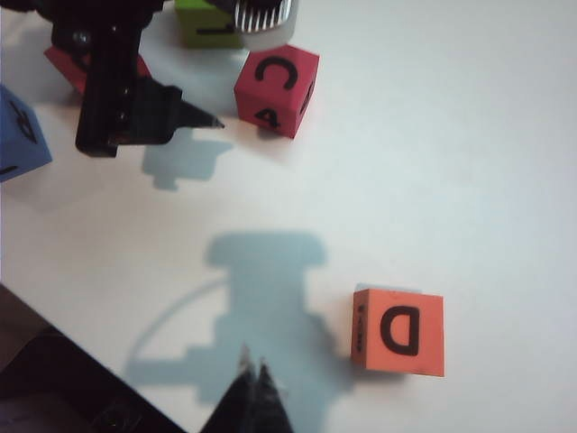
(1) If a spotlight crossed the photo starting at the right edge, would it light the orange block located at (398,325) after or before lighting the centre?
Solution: before
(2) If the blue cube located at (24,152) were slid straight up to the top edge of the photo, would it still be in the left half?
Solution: yes
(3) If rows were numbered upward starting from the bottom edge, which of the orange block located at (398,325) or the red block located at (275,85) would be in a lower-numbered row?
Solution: the orange block
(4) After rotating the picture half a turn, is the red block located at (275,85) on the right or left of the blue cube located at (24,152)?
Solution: left
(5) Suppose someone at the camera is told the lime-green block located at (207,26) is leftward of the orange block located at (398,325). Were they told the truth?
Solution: yes
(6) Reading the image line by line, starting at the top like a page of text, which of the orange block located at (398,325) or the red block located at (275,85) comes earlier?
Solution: the red block
